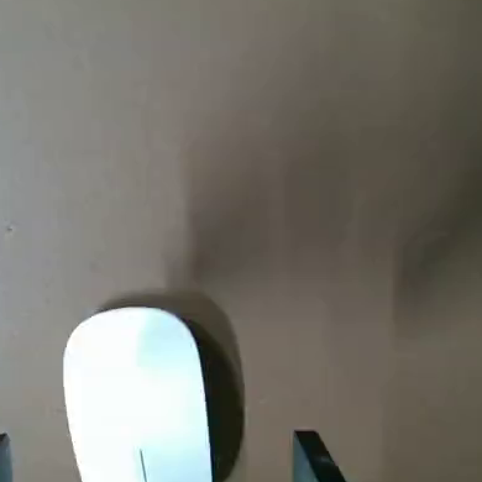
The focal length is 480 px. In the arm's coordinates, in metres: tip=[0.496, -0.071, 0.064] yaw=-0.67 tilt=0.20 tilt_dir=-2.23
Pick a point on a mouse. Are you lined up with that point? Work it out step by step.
Mouse: pixel (132, 363)
Where the gripper would land: (161, 367)
Offset right in the image ~ -0.011 m
Offset up in the image ~ 0.001 m
Image right, in the arm's axes = (cos(yaw), sin(yaw)) = (cos(-0.67), sin(-0.67)) = (0.784, -0.621)
Image up, in the arm's axes = (-sin(yaw), cos(yaw)) = (0.621, 0.784)
Move = offset right * image right + offset up * image up = -0.011 * (0.784, -0.621) + 0.001 * (0.621, 0.784) = (-0.008, 0.008) m
Target = tip + move = (0.496, -0.071) + (-0.008, 0.008) = (0.488, -0.063) m
Length of the move = sqrt((-0.008)**2 + 0.008**2) = 0.011 m
Lined up (within 0.02 m)? 0.011 < 0.02, so yes
